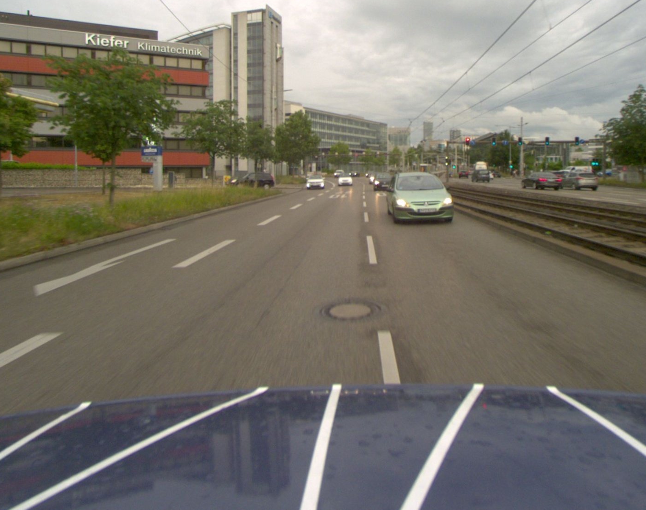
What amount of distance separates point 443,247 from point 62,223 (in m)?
9.34

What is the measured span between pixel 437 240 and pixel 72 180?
38789 millimetres

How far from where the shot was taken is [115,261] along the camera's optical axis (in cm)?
902

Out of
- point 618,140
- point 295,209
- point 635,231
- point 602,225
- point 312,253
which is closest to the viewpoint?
point 312,253

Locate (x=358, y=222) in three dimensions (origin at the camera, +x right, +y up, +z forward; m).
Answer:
(1.18, 1.12, 14.01)

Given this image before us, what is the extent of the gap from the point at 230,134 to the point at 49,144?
150ft

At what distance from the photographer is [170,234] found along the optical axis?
41.7 ft

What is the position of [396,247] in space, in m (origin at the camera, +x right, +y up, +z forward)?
(1.62, 0.20, 9.32)

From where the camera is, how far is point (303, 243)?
33.7 ft

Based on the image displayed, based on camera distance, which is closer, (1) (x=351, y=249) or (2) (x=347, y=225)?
(1) (x=351, y=249)

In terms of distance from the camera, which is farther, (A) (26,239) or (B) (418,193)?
(B) (418,193)

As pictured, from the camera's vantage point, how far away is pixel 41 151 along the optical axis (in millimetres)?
53538

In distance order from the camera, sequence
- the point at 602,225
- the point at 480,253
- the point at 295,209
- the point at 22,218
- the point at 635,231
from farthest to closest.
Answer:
1. the point at 295,209
2. the point at 602,225
3. the point at 635,231
4. the point at 22,218
5. the point at 480,253

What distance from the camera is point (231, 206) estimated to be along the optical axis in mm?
21145

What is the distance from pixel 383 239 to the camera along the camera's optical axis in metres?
10.5

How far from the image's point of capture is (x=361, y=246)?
9.55 meters

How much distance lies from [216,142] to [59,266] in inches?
542

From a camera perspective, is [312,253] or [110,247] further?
[110,247]

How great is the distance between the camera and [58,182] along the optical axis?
3809 centimetres

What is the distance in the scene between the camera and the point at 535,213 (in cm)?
1569

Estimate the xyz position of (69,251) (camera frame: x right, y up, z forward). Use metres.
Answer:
(-5.60, 0.13, 9.62)

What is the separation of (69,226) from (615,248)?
42.1ft

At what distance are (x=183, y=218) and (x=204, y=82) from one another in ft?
168
